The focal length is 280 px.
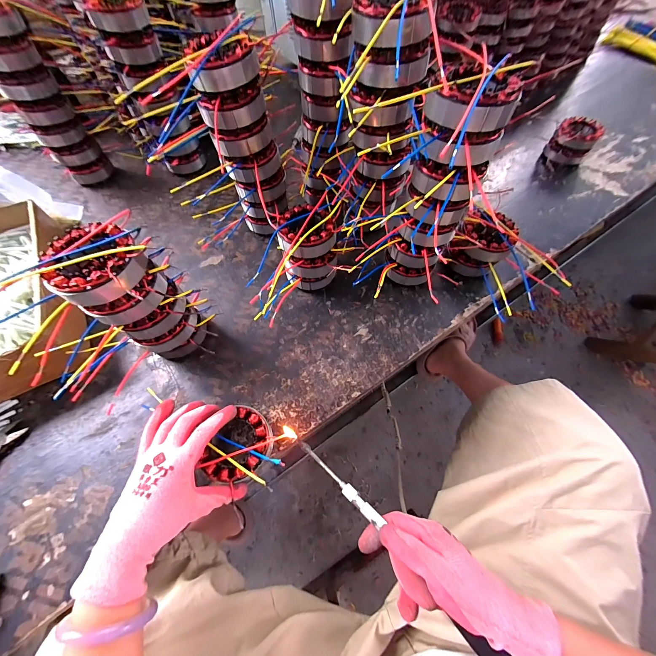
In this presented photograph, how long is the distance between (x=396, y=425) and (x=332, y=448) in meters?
0.33

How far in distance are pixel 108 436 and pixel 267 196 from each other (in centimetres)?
42.7

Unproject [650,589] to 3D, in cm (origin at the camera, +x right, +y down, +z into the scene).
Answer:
(81.6, 66.1, 69.7)

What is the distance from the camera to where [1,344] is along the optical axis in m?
0.38

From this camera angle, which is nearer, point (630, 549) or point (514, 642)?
point (514, 642)

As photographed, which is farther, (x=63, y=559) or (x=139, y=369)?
(x=139, y=369)

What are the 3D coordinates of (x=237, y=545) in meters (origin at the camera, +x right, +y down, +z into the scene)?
(-0.252, 0.606, 0.767)

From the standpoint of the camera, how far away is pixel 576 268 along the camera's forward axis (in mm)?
1078

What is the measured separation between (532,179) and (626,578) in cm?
70.1

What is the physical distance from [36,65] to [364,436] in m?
1.10

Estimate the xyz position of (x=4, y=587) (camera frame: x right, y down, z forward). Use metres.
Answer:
(-0.348, 0.280, 0.296)

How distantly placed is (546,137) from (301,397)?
81.7cm

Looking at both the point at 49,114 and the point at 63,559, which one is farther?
the point at 49,114

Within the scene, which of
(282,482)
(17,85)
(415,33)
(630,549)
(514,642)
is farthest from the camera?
(282,482)

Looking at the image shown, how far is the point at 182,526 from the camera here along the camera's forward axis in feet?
0.89

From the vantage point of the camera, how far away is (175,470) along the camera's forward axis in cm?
27.4

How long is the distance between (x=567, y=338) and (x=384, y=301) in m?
0.92

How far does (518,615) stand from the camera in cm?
22.3

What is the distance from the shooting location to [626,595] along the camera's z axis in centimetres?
32.9

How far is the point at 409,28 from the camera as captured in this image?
0.933ft

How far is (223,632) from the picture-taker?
0.31 m

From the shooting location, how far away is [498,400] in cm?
55.5

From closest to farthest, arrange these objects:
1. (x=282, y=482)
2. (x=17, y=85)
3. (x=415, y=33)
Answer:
(x=415, y=33) → (x=17, y=85) → (x=282, y=482)
